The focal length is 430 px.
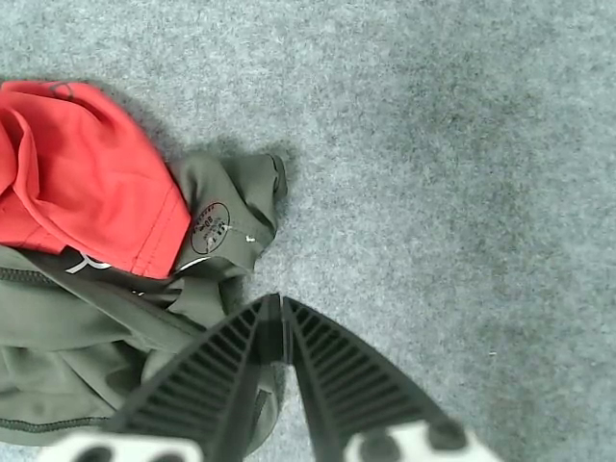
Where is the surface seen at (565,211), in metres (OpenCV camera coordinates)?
(0.148, -0.012, 0.249)

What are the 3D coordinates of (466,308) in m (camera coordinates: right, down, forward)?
(0.094, 0.045, 0.256)

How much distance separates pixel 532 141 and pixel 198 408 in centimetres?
23.6

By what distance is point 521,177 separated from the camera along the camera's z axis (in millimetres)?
249

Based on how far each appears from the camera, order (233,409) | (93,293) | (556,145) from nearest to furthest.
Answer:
(233,409) < (93,293) < (556,145)

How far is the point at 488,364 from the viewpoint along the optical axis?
257 millimetres

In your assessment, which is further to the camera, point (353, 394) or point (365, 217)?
point (365, 217)

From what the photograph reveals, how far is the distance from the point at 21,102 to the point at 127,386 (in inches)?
6.32

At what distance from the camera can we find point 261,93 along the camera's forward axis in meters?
0.256

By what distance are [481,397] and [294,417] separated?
113 mm

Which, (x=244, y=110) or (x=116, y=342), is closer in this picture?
(x=116, y=342)

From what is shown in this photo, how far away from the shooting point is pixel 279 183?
0.791 feet

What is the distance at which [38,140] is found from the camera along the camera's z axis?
0.230 meters

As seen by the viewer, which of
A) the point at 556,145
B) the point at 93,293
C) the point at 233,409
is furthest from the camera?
the point at 556,145

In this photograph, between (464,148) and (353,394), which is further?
(464,148)

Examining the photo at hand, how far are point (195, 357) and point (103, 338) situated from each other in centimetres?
15.2

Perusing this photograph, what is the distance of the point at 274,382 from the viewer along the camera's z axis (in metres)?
0.265

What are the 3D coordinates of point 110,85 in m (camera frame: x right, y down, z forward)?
(-0.118, -0.088, 0.262)

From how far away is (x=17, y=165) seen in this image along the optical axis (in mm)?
223

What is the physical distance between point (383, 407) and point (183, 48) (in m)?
0.241

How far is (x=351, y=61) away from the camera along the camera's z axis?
25.2cm

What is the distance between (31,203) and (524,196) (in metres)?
0.264

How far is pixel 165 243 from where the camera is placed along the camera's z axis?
229 millimetres
